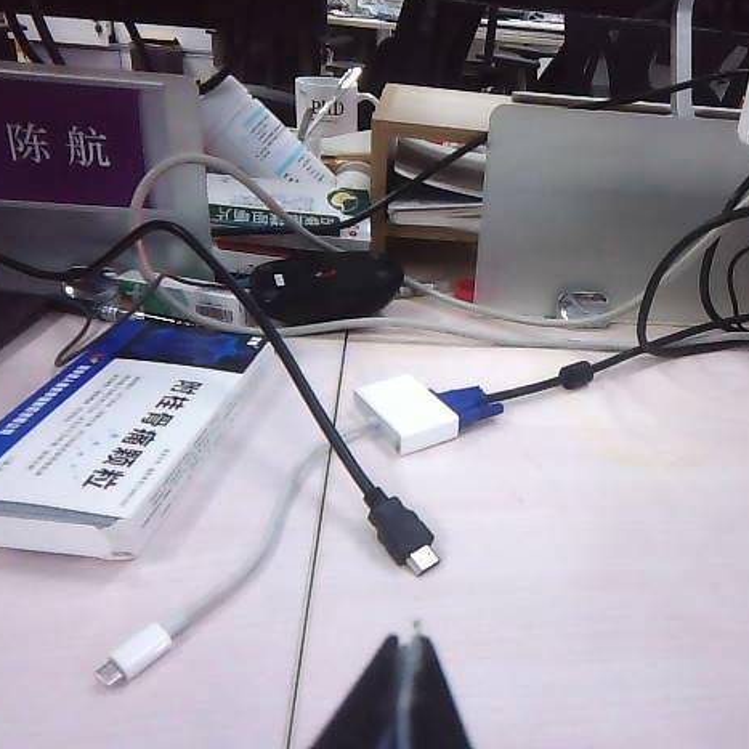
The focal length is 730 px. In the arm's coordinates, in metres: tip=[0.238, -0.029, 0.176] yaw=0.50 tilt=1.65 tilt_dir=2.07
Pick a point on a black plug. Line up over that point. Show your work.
Black plug: at (404, 541)
Where the gripper would land: below the picture
Error right in the picture ≈ -0.018 m
Error up in the picture ≈ 0.198 m
Picture right, in the arm's axes = (cos(yaw), sin(yaw)) = (cos(0.50), sin(0.50)) = (0.878, 0.479)
Picture up, in the arm's axes = (-sin(yaw), cos(yaw)) = (-0.479, 0.878)
Move = error right × picture right + error up × picture up = -0.018 × (0.878, 0.479) + 0.198 × (-0.479, 0.878) = (-0.111, 0.165) m
Target = tip + move = (0.238, -0.029) + (-0.111, 0.165) = (0.127, 0.136) m
Length of the move = √((-0.111)² + 0.165²) = 0.199 m
Lined up to begin with (within 0.02 m)? 0.199 ≥ 0.02, so no
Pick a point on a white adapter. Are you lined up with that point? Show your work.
White adapter: at (409, 414)
Where the gripper would land: below the picture
Error right in the picture ≈ -0.026 m
Error up in the picture ≈ 0.299 m
Picture right, in the arm's axes = (cos(yaw), sin(yaw)) = (cos(0.50), sin(0.50)) = (0.878, 0.479)
Picture up, in the arm's axes = (-sin(yaw), cos(yaw)) = (-0.479, 0.878)
Move = error right × picture right + error up × picture up = -0.026 × (0.878, 0.479) + 0.299 × (-0.479, 0.878) = (-0.166, 0.250) m
Target = tip + move = (0.238, -0.029) + (-0.166, 0.250) = (0.072, 0.221) m
Length of the move = √((-0.166)² + 0.250²) = 0.300 m
Lined up (within 0.02 m)? 0.300 ≥ 0.02, so no
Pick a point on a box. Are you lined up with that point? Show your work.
Box: at (105, 445)
Where the gripper would land: below the picture
Error right in the picture ≈ -0.168 m
Error up in the picture ≈ 0.235 m
Picture right, in the arm's axes = (cos(yaw), sin(yaw)) = (cos(0.50), sin(0.50)) = (0.878, 0.479)
Picture up, in the arm's axes = (-sin(yaw), cos(yaw)) = (-0.479, 0.878)
Move = error right × picture right + error up × picture up = -0.168 × (0.878, 0.479) + 0.235 × (-0.479, 0.878) = (-0.260, 0.126) m
Target = tip + move = (0.238, -0.029) + (-0.260, 0.126) = (-0.022, 0.097) m
Length of the move = √((-0.260)² + 0.126²) = 0.289 m
Lined up (within 0.02 m)? 0.289 ≥ 0.02, so no
